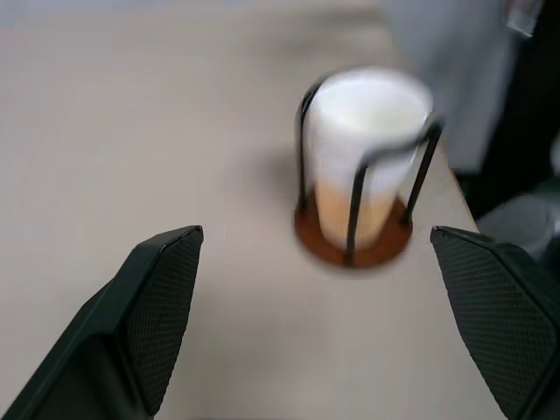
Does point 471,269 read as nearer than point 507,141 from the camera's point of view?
Yes

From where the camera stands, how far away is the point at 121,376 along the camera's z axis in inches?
2.40

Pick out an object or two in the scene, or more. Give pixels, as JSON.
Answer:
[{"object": "black hoops", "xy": [357, 188]}]

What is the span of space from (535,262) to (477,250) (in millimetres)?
11

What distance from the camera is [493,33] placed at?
2.953 ft

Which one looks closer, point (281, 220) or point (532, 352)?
point (532, 352)

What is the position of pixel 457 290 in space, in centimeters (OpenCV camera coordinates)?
(4.7, 2.1, 9.1)

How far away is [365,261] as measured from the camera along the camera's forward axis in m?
0.284

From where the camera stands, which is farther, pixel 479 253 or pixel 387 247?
pixel 387 247

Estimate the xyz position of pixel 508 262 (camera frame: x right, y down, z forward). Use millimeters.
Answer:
(48, 11, 72)

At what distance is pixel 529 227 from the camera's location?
43.5cm

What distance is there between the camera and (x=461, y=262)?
88 millimetres

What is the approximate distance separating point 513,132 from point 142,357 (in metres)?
1.055

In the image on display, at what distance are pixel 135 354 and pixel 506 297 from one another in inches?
2.90

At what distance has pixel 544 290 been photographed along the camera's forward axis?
0.064 metres

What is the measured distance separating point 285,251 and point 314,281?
0.123 feet

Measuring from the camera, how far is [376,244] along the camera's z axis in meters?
0.292

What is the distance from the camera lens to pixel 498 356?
0.239 feet
